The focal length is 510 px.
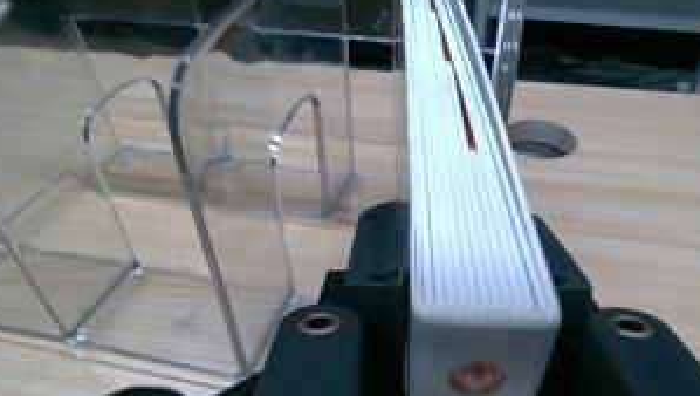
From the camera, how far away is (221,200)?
0.157m

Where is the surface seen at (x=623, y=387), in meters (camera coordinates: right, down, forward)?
(0.033, 0.023, 0.056)

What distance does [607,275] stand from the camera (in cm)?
22.9

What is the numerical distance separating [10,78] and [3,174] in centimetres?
3.2

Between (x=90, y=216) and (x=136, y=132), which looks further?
(x=136, y=132)

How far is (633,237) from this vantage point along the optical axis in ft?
0.812

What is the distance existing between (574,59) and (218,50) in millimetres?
1873

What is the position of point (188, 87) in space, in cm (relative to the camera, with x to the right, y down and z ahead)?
(-4.0, -2.7, 13.4)

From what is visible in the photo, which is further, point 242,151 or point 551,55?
point 551,55

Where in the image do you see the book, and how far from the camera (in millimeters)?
[478, 240], 70 millimeters

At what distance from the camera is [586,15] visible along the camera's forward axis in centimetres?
154.5

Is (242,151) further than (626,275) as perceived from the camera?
No

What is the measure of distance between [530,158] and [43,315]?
0.269 m

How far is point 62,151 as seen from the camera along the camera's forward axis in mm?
205

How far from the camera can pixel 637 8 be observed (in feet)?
4.860

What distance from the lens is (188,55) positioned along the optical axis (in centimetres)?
13.4

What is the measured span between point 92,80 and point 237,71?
0.090m

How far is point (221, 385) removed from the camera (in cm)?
20.1
